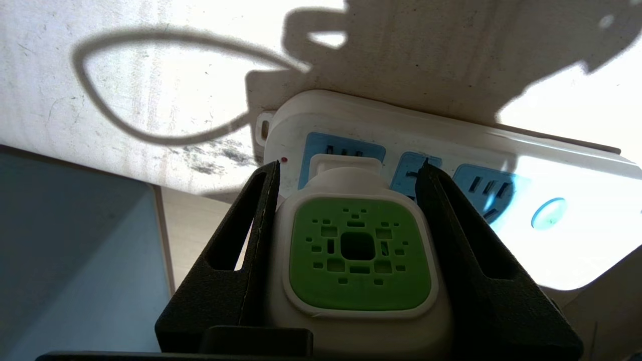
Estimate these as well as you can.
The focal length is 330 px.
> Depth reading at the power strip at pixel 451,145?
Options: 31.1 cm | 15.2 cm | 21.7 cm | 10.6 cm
15.2 cm
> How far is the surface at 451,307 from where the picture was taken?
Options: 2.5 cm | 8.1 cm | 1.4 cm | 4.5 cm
8.1 cm
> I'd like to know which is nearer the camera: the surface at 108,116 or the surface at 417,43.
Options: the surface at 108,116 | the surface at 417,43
the surface at 417,43
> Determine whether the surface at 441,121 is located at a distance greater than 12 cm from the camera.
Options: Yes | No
Yes
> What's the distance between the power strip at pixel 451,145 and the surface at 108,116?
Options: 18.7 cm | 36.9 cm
18.7 cm
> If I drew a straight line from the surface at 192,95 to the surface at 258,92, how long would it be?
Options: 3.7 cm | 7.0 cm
3.7 cm
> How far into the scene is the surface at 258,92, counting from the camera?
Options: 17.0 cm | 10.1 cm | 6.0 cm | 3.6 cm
17.0 cm
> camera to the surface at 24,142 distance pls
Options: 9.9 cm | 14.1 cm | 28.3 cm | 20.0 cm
20.0 cm
